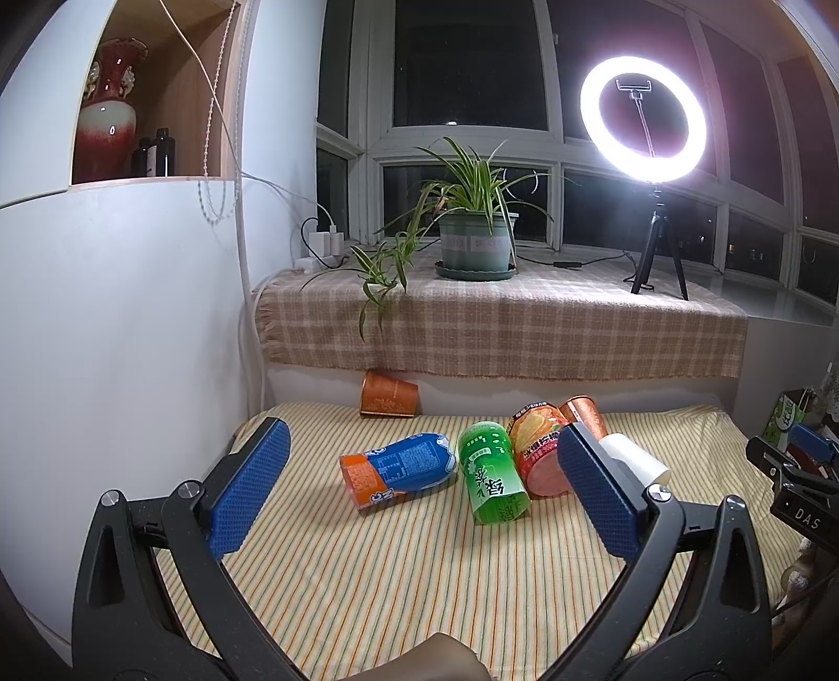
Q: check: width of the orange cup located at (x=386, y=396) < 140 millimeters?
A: yep
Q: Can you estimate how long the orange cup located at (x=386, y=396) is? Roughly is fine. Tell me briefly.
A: I'd put the orange cup located at (x=386, y=396) at 84 millimeters.
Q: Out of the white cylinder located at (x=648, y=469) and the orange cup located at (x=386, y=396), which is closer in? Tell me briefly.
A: It looks like the white cylinder is nearer.
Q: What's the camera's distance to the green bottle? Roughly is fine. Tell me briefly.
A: It's about 275 millimeters away.
